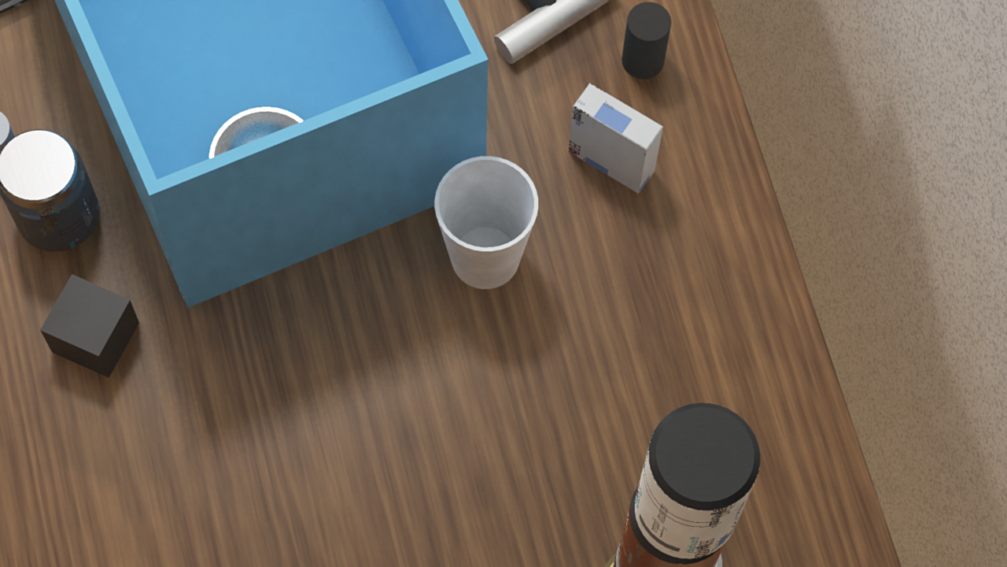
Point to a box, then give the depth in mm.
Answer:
[614,138], 1691 mm

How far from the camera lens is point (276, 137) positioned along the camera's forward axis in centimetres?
152.4

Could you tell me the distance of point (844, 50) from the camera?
1991 mm

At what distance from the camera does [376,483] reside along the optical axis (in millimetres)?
1660

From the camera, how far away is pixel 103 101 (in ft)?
5.388

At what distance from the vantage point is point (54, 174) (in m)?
1.645

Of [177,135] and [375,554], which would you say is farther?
[177,135]

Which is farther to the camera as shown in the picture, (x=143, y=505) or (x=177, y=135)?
(x=177, y=135)

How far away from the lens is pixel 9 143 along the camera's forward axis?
165.4 cm

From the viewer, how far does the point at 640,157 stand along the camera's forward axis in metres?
1.692

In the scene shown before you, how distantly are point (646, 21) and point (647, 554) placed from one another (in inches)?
20.61

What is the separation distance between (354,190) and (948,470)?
0.663 m

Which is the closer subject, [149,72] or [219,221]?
[219,221]

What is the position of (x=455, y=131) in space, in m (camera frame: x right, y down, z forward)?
(-0.037, -0.115, 1.635)

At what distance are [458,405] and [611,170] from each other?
23.1cm

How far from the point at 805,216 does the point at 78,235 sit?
2.841 feet

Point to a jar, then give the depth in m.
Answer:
[47,190], 1.640 m

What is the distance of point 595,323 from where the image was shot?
171.2 centimetres

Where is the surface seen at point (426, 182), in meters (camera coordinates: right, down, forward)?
(-0.060, -0.080, 1.697)
